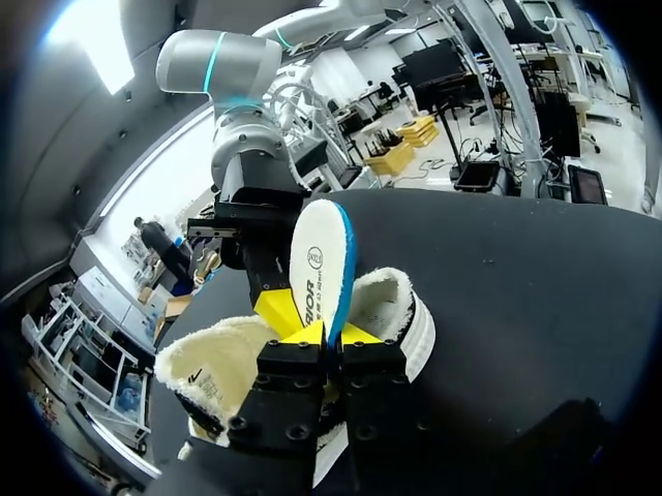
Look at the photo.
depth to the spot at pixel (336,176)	182.4 centimeters
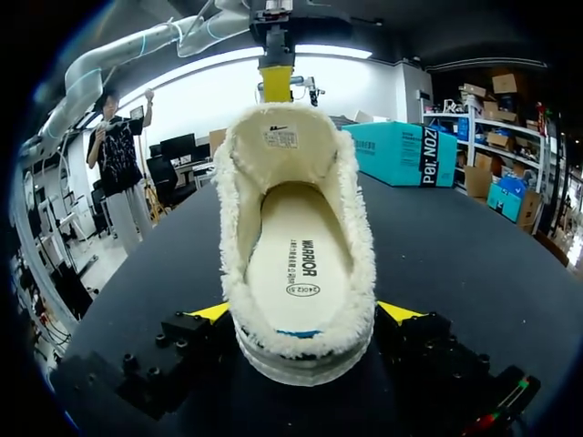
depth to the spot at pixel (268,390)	7.1 centimeters
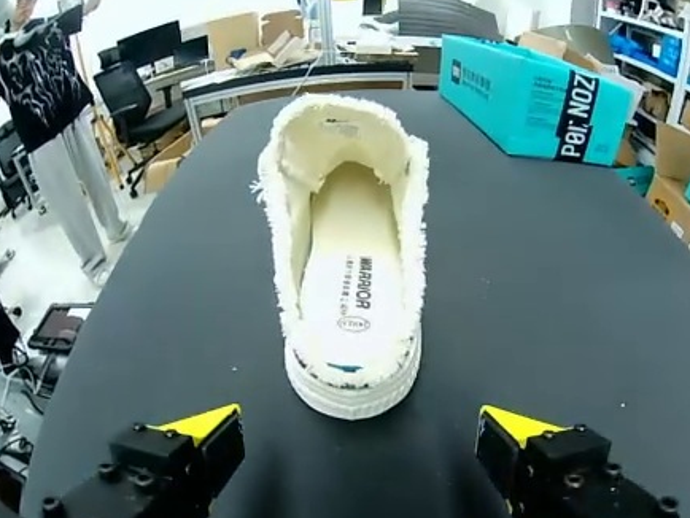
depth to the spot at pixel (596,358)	17.9 centimeters
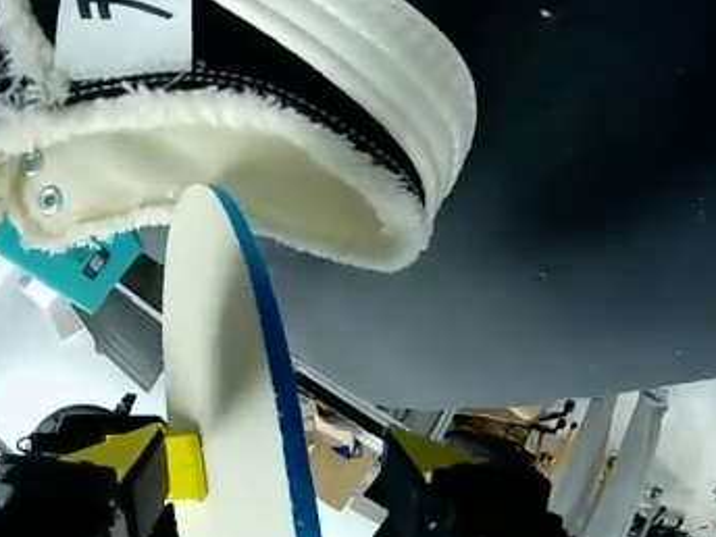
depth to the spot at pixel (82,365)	278.0 centimeters
